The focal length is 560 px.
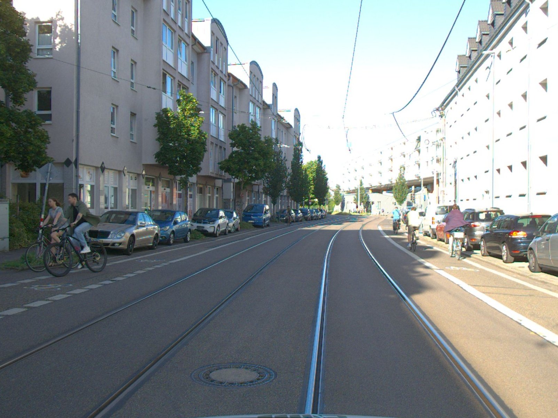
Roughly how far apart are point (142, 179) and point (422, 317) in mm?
25556

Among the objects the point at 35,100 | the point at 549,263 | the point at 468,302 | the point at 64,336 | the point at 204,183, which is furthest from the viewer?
the point at 204,183

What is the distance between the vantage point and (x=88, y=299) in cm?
934

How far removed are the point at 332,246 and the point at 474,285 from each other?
11.4 meters

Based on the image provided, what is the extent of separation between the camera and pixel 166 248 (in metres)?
23.2

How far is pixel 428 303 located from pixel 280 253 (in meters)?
10.3

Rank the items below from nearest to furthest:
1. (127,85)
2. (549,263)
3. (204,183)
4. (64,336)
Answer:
(64,336), (549,263), (127,85), (204,183)

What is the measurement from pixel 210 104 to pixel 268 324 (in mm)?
36714

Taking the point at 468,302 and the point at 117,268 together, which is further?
the point at 117,268

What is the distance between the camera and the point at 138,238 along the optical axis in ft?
65.2

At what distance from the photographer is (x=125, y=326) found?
7.33 m

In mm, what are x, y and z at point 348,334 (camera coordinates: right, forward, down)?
(857, 6942, 1478)

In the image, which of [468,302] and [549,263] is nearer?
[468,302]

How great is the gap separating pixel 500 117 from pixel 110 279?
26.7 m

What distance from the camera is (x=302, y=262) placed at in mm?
16099

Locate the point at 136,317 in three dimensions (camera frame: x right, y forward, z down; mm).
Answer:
(-2001, 7884, 1452)

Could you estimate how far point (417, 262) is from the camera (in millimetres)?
16636

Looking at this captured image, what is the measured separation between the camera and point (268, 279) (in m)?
12.2

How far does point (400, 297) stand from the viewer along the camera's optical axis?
32.2 ft

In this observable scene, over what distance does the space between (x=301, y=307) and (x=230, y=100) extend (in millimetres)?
45614

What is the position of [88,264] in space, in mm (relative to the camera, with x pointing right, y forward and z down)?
(-4573, 13476, 1270)

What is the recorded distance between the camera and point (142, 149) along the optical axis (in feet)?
103

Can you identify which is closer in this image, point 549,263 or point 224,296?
point 224,296
